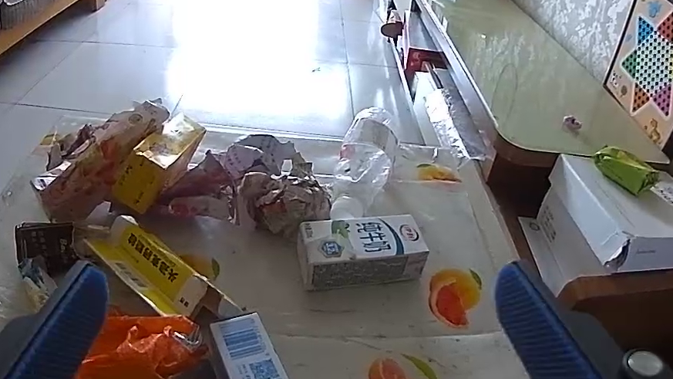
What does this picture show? A gripper with blue-padded fingers is held over a low surface with a fruit-patterned cover, strewn with empty packaging, crumpled paper and a plastic bottle.
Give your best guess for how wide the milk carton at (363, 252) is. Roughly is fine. roughly 6 cm
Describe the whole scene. Indoors, a surface with a clear, fruit-printed cover is littered with crumpled paper, cardboard boxes, a clear plastic bottle and an orange plastic bag. On the right, a white box with a green packet on top sits beside a long, low cabinet. Bright light reflects off the pale tiled floor in the background, and two blue gripper fingers show at the bottom.
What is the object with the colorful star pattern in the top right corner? A Chinese checkers board
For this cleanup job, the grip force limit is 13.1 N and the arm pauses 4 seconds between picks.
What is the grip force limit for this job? 13.1 N
